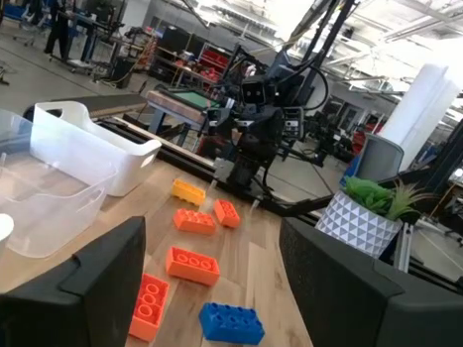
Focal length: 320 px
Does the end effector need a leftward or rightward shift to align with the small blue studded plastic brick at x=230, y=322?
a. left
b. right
b
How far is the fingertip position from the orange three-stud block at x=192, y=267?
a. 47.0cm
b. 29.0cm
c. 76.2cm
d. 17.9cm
b
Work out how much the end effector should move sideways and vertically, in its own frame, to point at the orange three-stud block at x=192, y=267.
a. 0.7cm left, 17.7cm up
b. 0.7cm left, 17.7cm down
b
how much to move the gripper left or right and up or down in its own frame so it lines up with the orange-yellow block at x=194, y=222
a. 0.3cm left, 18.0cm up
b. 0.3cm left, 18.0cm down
b
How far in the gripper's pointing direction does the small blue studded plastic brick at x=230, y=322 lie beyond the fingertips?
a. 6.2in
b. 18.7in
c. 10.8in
a
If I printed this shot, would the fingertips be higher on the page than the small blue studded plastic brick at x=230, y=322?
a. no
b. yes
b
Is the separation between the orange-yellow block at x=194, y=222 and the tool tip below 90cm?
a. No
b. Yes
b
